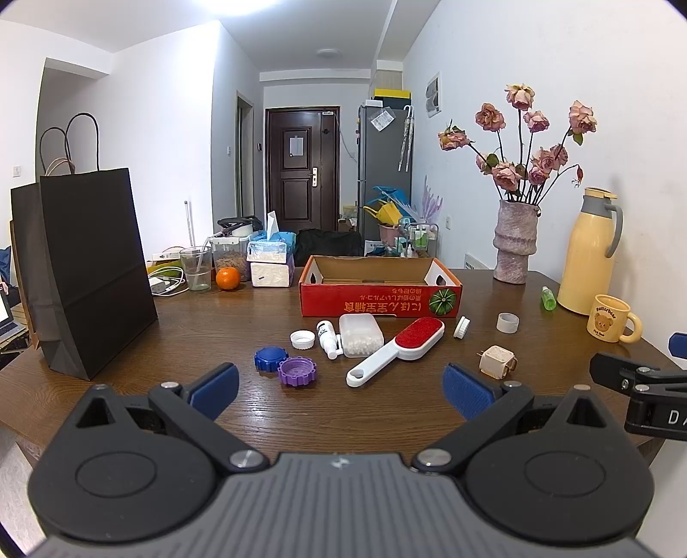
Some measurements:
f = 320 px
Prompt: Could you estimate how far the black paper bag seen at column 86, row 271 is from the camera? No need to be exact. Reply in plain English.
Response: The z-distance from the camera to the black paper bag seen at column 86, row 271 is 40 centimeters.

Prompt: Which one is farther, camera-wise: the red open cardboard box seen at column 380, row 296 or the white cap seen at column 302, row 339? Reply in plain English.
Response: Of the red open cardboard box seen at column 380, row 296 and the white cap seen at column 302, row 339, the one sitting further away is the red open cardboard box.

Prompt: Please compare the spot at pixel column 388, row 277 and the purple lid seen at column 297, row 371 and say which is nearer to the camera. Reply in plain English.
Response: Looking at the spot at pixel column 388, row 277 and the purple lid seen at column 297, row 371, what sits nearer the lens is the purple lid seen at column 297, row 371.

